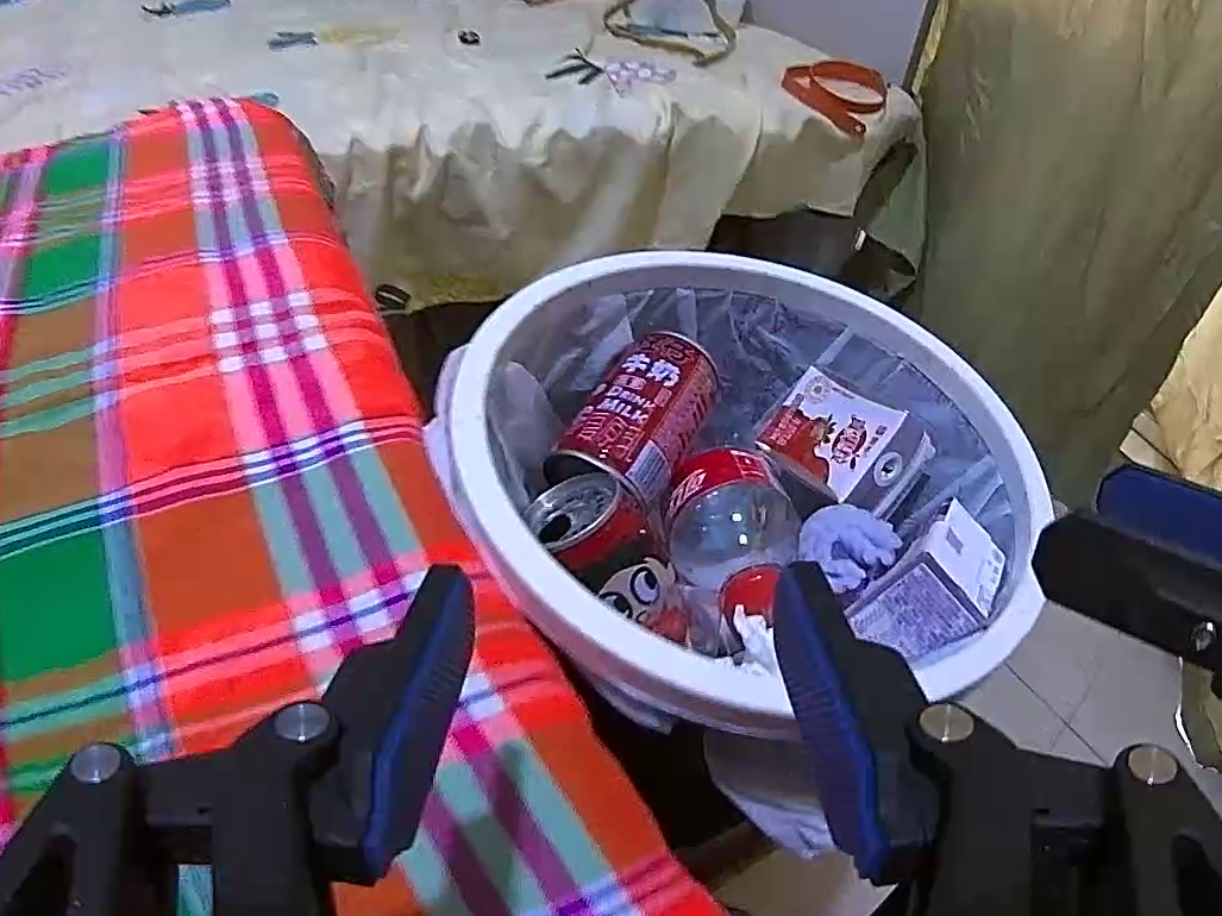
- How broad is the small carton @ (846, 435) (cm)? Roughly is fine. Write numbers in words.
- five centimetres
- For this image, determine the depth of the white trash bin @ (982, 399). Answer in cm. Roughly is fine. Write numbers in words.
- thirty-one centimetres
- Checking: how far is the plaid-covered table @ (37, 430) from my camera right now (cm)? Roughly is fine. Write numbers in words.
- twenty centimetres
- Please determine how far apart the plaid-covered table @ (37, 430) and the yellow cloth @ (418, 96) are. Answer in cm. Roughly is fine. Write numbers in words.
- fifty-seven centimetres
- what depth is the orange strap @ (840, 91) at
Answer in cm. Roughly is fine. Write numbers in words.
- ninety-one centimetres
